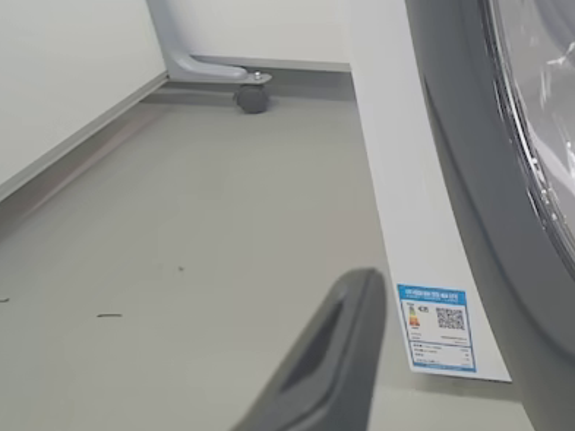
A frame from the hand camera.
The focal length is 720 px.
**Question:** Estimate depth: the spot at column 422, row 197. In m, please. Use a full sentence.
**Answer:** The image puts the spot at column 422, row 197 at a depth of 0.543 m.

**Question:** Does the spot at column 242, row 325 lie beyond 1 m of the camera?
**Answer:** No

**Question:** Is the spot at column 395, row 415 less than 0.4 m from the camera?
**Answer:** No

